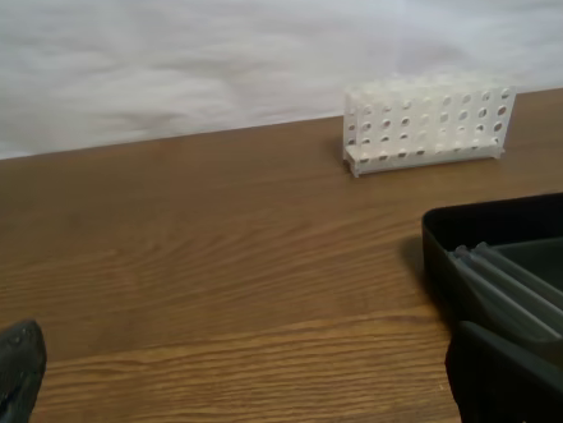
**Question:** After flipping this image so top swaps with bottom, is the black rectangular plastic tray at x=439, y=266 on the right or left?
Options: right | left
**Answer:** right

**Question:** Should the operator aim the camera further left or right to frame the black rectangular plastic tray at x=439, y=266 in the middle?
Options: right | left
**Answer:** right

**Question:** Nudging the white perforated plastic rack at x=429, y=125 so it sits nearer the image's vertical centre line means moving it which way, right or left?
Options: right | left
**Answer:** left

